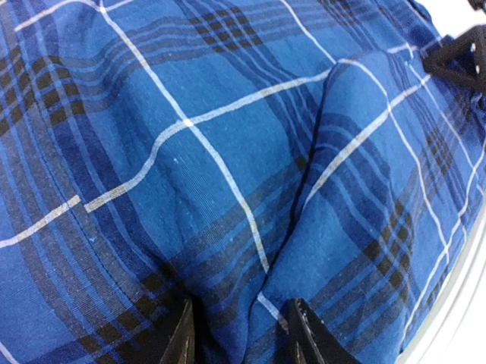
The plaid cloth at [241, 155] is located 0.063 m from the end effector's fingertips.
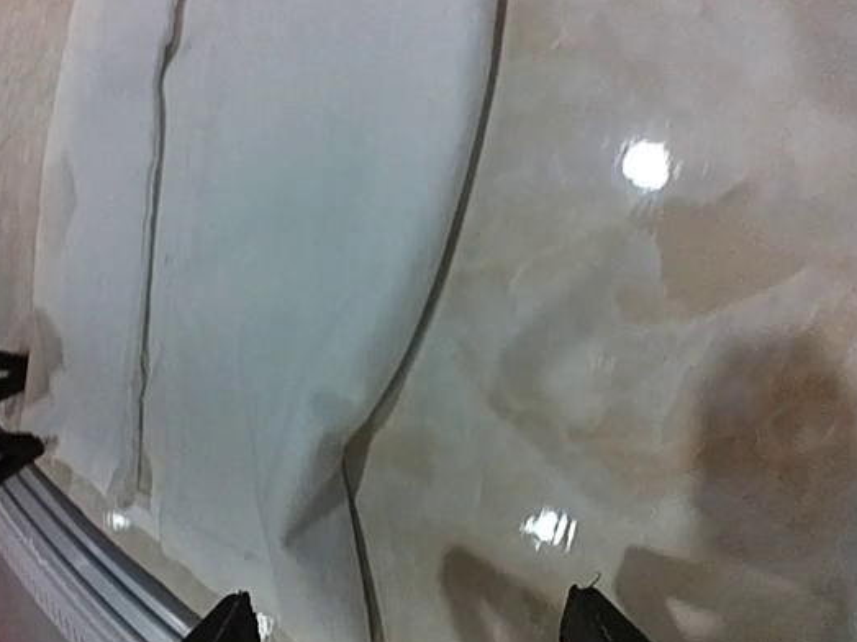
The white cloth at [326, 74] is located 0.153 m from the end effector's fingertips.
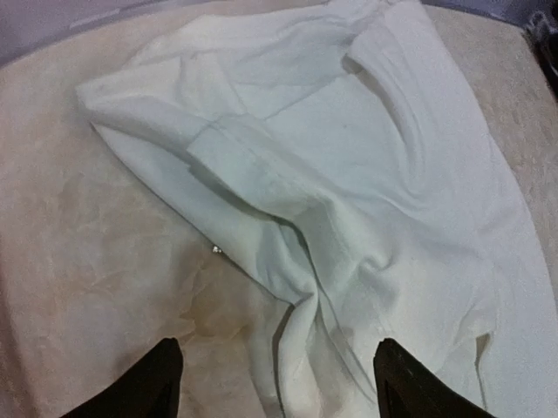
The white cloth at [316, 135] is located 0.124 m from the end effector's fingertips.
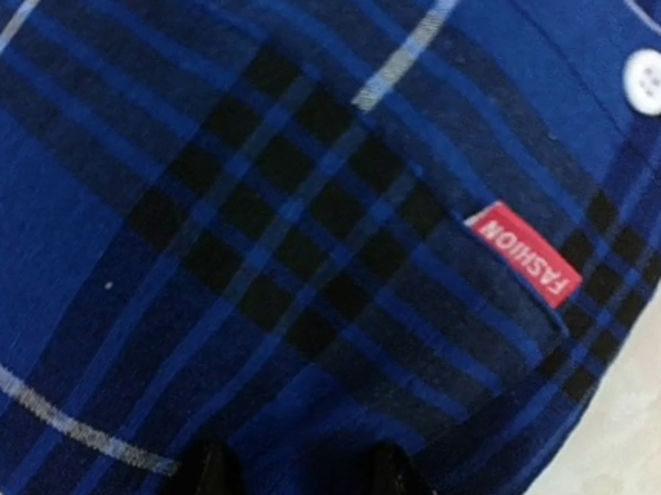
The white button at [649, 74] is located 0.122 m from the end effector's fingertips.
